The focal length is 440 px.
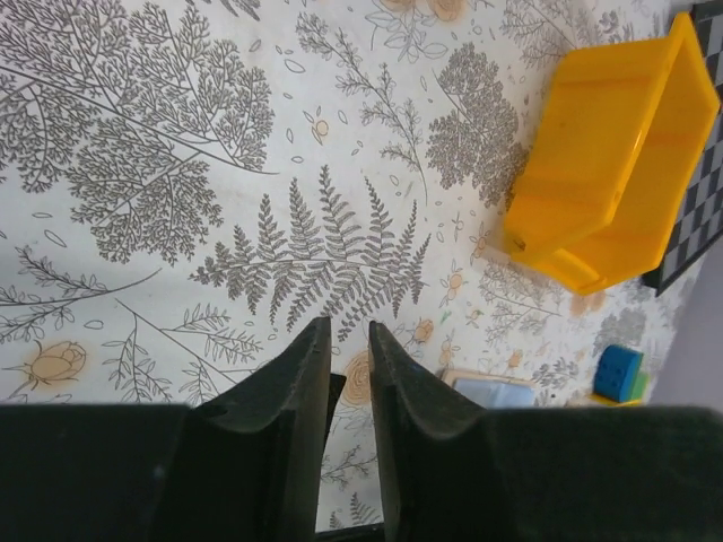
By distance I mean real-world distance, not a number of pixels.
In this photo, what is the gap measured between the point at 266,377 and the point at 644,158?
1.288ft

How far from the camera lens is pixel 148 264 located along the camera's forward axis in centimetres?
19.3

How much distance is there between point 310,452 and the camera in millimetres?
101

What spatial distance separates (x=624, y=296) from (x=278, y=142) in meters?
0.491

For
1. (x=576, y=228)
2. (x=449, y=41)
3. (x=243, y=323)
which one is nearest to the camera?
(x=243, y=323)

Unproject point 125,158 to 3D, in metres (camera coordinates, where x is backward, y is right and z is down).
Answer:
(-0.178, -0.092, -0.047)

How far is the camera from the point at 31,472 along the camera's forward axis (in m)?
0.031

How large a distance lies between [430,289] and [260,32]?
19.2 centimetres

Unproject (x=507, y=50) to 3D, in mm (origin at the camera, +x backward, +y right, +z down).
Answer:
(-297, 105, -152)

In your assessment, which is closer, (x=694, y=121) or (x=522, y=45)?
(x=522, y=45)

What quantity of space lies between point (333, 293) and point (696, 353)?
73.2 centimetres

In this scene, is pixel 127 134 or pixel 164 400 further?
pixel 164 400

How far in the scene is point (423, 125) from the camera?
0.882 ft

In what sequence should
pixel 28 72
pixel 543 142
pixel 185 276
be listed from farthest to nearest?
pixel 543 142
pixel 185 276
pixel 28 72

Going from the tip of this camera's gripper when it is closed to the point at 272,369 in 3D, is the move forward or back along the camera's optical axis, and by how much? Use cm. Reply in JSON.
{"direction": "back", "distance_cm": 5.3}

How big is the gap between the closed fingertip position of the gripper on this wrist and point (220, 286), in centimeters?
9.2

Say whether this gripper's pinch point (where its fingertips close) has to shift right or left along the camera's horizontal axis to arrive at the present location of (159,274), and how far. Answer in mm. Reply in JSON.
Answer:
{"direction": "left", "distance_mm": 85}

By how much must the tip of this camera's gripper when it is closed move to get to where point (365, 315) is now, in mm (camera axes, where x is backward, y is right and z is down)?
(-130, 10, 8)

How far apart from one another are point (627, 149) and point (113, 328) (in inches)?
12.14

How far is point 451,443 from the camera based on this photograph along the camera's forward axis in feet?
0.144

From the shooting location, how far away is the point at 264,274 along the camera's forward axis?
0.229 meters

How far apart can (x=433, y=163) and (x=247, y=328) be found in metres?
0.153

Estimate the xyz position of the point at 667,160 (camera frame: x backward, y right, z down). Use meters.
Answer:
(-0.353, 0.254, -0.092)

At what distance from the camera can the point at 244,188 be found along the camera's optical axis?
0.692 feet

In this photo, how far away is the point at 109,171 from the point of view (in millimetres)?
175

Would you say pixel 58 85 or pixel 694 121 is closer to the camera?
pixel 58 85

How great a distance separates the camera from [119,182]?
17.8 centimetres
